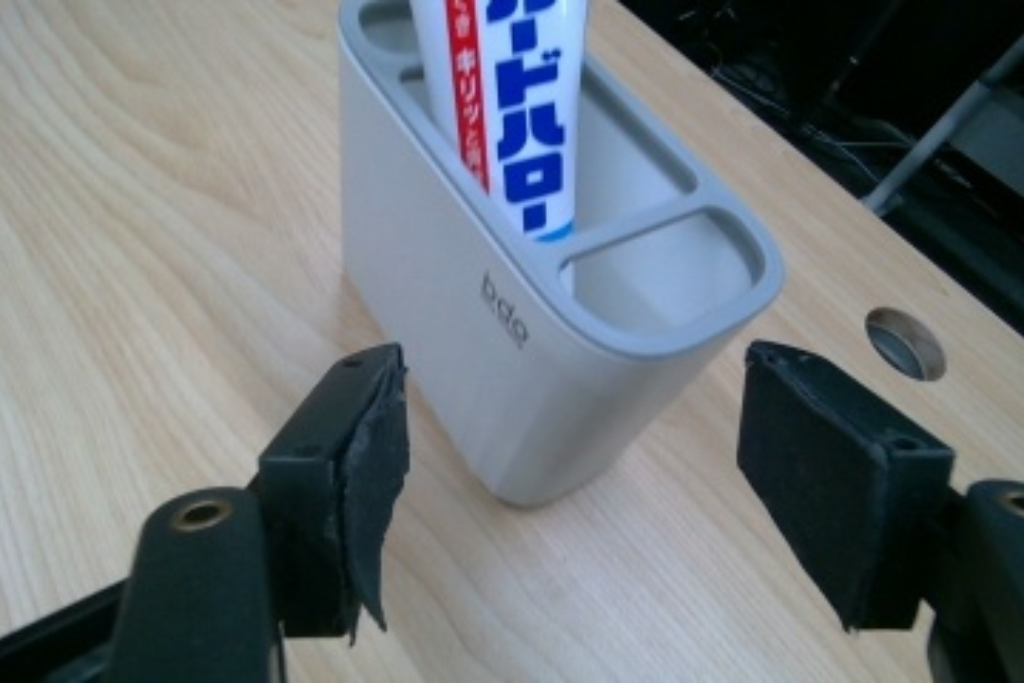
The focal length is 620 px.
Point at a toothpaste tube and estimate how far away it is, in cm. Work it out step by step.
Location: (502, 46)
Endpoints: (436, 120), (576, 120)
Size in the image = 576 − 436 = 140 px
Physical size ≈ 3.8 cm
Depth = focal length × physical size ÷ size in the image = 620 × 3.8 ÷ 140 = 16.8 cm
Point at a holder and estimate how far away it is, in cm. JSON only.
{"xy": [558, 334], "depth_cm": 14.6}
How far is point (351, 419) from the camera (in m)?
0.07
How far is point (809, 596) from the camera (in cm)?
24.2
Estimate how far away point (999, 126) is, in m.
1.38
